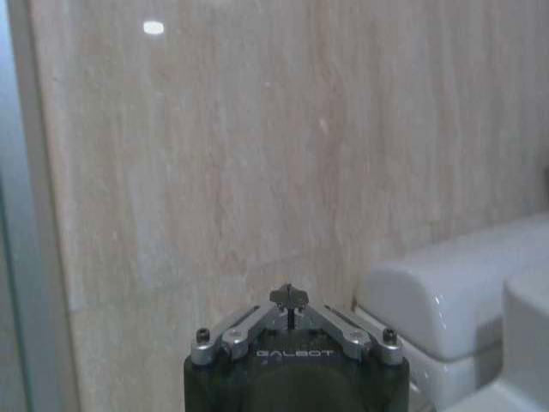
Question: Depth-wise, which is further back, the point at [25, 69] or the point at [321, 350]?
Answer: the point at [25, 69]

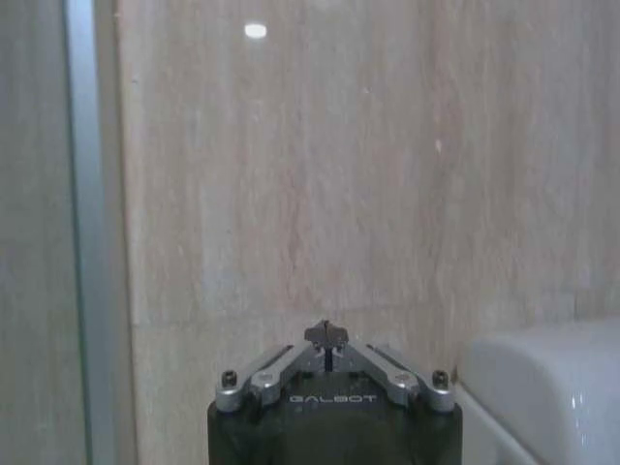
Question: Depth-wise, which is further back, the point at [198, 244] or the point at [96, 385]?
Answer: the point at [198, 244]

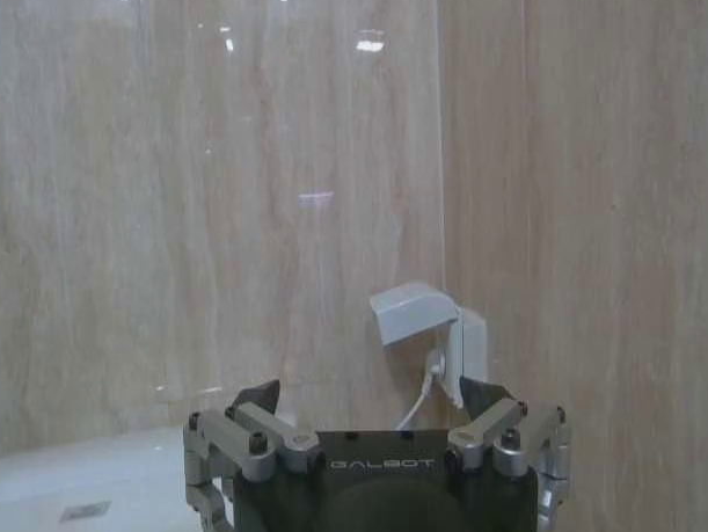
Question: Depth-wise, which is further back, the point at [637, 300] or the point at [155, 275]?
Answer: the point at [155, 275]

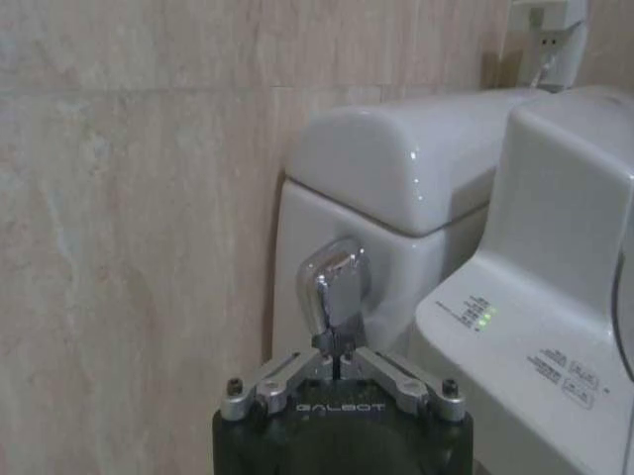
Question: Depth-wise, which is further back, the point at [346, 22] or the point at [563, 271]?
Answer: the point at [346, 22]

